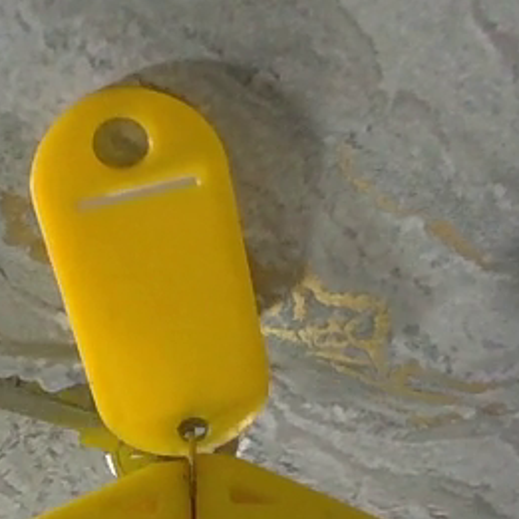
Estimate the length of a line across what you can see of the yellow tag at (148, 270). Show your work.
Physical size ≈ 2.2 cm
Opposite edges: (61, 288), (246, 251)
Size in the image = √((246 - 61)² + (288 - 251)²) = 189 px
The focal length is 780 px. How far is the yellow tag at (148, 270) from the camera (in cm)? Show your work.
Distance from the camera = focal length × physical size / size in the image = 780 × 2.2 / 189 = 9.1 cm
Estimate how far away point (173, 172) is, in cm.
8.4
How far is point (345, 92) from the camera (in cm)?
8.6
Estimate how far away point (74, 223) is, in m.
0.09
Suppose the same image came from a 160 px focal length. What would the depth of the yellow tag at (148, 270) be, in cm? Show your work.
Distance from the camera = focal length × physical size / size in the image = 160 × 2.2 / 189 = 1.9 cm
